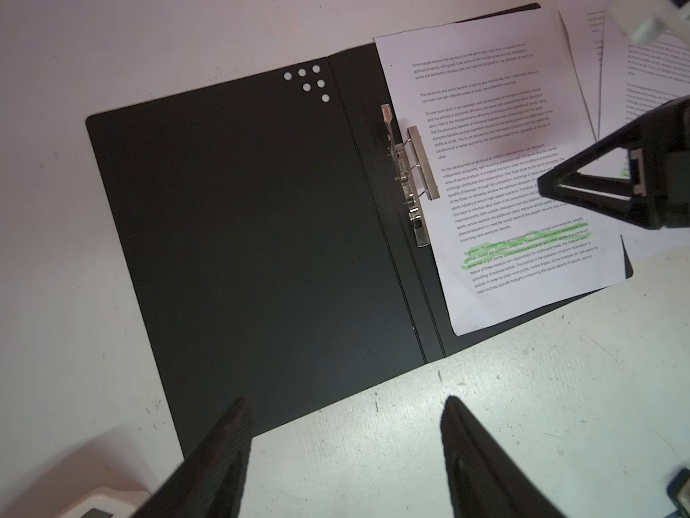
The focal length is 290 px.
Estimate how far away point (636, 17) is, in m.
0.174
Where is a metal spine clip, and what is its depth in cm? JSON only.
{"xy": [399, 153], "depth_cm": 30.2}
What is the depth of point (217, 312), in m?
0.272
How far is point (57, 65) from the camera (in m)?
0.273
